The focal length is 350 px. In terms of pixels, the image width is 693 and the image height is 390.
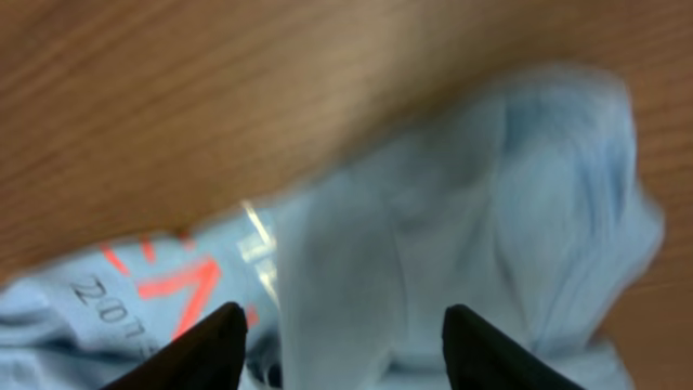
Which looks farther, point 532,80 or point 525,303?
point 525,303

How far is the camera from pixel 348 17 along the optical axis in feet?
0.456

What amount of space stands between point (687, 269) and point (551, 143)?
82 millimetres

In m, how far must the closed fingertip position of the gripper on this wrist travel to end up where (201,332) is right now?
0.037

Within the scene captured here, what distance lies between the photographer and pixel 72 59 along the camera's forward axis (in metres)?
0.160

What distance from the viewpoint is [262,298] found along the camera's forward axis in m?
0.174

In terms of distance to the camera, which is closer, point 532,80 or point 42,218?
point 532,80

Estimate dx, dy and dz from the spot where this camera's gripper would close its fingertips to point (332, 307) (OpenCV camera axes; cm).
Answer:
(-0.5, 1.8, 6.9)

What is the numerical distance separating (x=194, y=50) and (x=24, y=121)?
0.328 ft

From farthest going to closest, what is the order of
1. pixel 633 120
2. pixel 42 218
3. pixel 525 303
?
1. pixel 42 218
2. pixel 525 303
3. pixel 633 120

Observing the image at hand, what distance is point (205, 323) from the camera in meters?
0.078

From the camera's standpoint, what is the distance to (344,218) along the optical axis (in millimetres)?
157

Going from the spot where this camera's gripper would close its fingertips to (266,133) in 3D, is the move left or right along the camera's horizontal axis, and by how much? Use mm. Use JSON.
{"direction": "left", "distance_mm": 34}

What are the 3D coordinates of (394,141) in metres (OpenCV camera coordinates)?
(0.022, -0.022, 0.150)

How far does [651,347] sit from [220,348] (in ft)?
0.633

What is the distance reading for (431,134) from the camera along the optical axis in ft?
0.484

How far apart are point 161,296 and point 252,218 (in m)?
0.061

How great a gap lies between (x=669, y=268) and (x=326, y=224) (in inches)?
5.87

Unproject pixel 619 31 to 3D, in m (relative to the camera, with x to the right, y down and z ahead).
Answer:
(0.101, -0.059, 0.128)

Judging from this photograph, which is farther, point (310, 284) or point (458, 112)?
point (310, 284)

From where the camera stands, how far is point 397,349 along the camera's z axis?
6.69 inches

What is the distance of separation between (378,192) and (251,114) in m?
0.066

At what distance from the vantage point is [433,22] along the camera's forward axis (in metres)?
0.135

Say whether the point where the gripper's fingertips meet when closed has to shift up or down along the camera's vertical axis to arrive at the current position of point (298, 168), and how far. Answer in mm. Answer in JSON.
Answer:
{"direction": "up", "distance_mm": 46}

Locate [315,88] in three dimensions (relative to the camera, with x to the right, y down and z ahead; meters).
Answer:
(-0.012, -0.045, 0.149)

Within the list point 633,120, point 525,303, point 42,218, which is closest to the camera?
point 633,120

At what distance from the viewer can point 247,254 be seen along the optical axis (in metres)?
0.172
